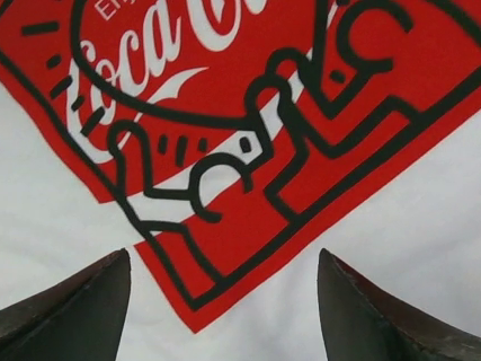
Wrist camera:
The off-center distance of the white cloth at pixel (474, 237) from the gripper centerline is 12.9 cm to the right.
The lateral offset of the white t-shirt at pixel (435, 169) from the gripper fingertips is 10.9 cm to the right.
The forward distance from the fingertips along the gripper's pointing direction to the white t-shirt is 8.4 cm.
